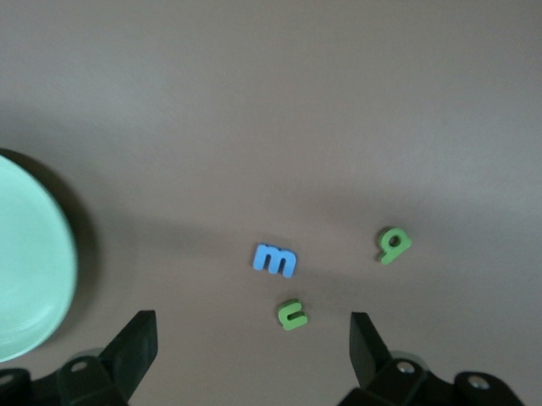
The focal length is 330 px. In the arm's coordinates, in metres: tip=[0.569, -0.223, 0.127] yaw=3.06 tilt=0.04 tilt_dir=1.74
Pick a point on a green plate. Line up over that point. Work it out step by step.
Green plate: pixel (38, 257)
Spot straight below the gripper: (260, 257)
Error right in the image ≈ -0.202 m
Error up in the image ≈ 0.003 m
Image right, in the arm's axes = (cos(yaw), sin(yaw)) = (cos(3.06), sin(3.06)) = (-0.997, 0.082)
Image up, in the arm's axes = (-sin(yaw), cos(yaw)) = (-0.082, -0.997)
Move = error right × image right + error up × image up = -0.202 × (-0.997, 0.082) + 0.003 × (-0.082, -0.997) = (0.201, -0.020) m
Goal = tip + move = (0.569, -0.223) + (0.201, -0.020) = (0.770, -0.243) m
Distance to move = √(0.201² + (-0.020)²) = 0.202 m
Lined up before the move (within 0.02 m)? 0.202 ≥ 0.02, so no
